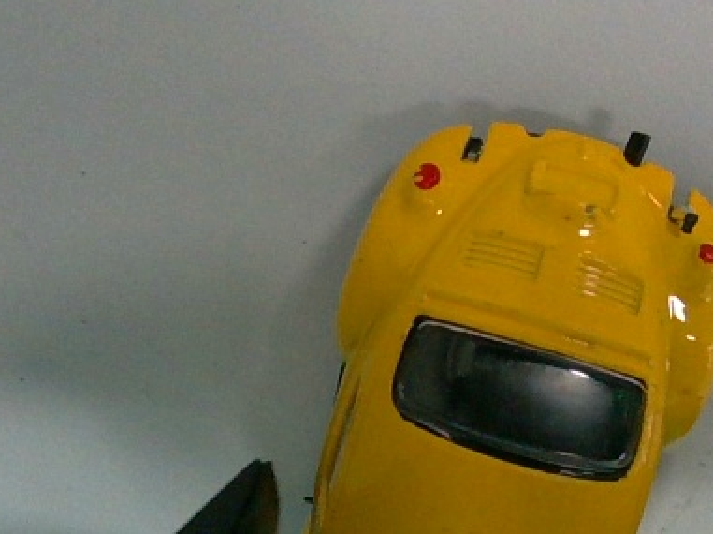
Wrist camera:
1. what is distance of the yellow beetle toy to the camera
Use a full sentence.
Measured from the camera, the yellow beetle toy is 3.1 in away.
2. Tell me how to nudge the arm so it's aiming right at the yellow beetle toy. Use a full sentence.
Aligning the claw with the yellow beetle toy in the gripper's frame takes 0.0 in right and 0.7 in up.
